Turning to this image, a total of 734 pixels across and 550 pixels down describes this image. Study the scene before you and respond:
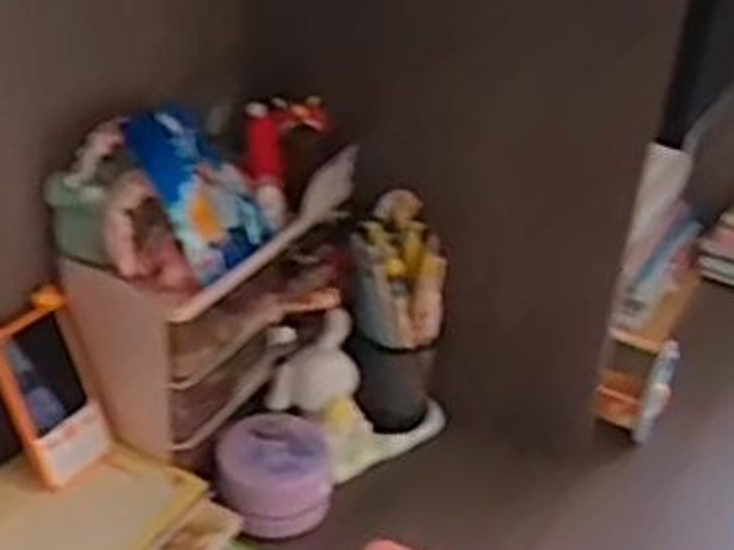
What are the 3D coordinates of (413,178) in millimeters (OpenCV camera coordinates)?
(36, -74, 880)

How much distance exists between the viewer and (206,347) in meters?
0.778

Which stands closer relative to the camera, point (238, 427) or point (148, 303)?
point (148, 303)

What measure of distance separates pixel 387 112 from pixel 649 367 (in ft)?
0.949

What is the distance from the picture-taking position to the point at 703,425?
123.5 centimetres

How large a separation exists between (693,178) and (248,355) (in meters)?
0.566

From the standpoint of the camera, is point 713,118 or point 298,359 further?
point 713,118

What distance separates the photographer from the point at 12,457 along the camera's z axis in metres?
0.781

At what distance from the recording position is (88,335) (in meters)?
0.785

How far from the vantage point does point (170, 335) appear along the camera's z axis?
2.458 feet

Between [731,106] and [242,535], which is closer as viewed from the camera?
[242,535]

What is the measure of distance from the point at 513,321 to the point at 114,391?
0.301 metres

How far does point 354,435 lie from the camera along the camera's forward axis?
2.893 ft

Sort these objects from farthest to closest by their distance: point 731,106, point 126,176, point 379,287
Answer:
point 731,106, point 379,287, point 126,176

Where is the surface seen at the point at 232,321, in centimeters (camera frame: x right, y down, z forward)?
(-9.3, 3.2, 79.3)

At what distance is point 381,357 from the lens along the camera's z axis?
87.7 cm

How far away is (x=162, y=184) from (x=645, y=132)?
0.318 meters

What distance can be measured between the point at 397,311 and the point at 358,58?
0.194 meters

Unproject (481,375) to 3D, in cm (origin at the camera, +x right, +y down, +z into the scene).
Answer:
(9.1, 8.0, 91.0)

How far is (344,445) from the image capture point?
34.27 inches

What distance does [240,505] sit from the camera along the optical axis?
2.646ft

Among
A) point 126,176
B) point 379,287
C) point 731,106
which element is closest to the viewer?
point 126,176

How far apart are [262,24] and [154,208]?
8.06 inches
